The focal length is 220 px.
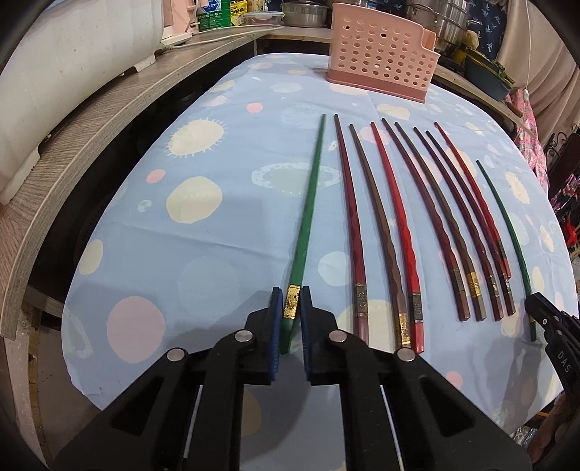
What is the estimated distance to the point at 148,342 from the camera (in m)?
0.108

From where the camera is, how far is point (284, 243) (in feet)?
0.488

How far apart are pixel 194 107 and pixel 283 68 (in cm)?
20.2

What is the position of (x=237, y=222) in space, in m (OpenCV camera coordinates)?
(-0.038, -0.009, 0.156)

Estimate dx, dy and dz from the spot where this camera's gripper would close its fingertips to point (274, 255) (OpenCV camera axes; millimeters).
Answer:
(-10, -21, 13)

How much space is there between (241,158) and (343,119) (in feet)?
0.437

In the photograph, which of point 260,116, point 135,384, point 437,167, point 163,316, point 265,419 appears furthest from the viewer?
point 260,116

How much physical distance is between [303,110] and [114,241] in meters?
0.245

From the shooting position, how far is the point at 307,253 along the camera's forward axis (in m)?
0.145

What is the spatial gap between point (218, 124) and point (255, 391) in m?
0.252

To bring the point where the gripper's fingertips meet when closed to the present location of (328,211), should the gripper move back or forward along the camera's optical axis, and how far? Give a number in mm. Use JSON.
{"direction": "forward", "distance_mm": 32}

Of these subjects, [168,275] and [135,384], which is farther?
[168,275]

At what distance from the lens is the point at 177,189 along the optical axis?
17.1 cm

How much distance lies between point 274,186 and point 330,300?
9.8 centimetres

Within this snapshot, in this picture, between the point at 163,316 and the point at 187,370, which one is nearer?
the point at 187,370

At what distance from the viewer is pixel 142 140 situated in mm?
440

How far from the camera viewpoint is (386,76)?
275 millimetres

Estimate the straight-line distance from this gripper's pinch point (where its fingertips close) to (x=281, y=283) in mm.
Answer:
9

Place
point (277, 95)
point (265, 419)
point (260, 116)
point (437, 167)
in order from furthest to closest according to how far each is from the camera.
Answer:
point (277, 95) → point (260, 116) → point (437, 167) → point (265, 419)

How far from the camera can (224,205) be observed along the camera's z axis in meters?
0.163

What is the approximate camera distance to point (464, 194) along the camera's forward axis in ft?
0.599

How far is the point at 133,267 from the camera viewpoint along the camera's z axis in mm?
133

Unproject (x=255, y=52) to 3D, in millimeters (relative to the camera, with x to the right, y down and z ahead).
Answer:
(-100, -522, 473)

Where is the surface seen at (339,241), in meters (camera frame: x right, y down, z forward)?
(0.033, 0.004, 0.151)

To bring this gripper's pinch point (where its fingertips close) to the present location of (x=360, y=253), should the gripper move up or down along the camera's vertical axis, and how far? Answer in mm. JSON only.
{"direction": "up", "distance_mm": 22}

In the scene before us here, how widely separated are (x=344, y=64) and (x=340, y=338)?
0.376m
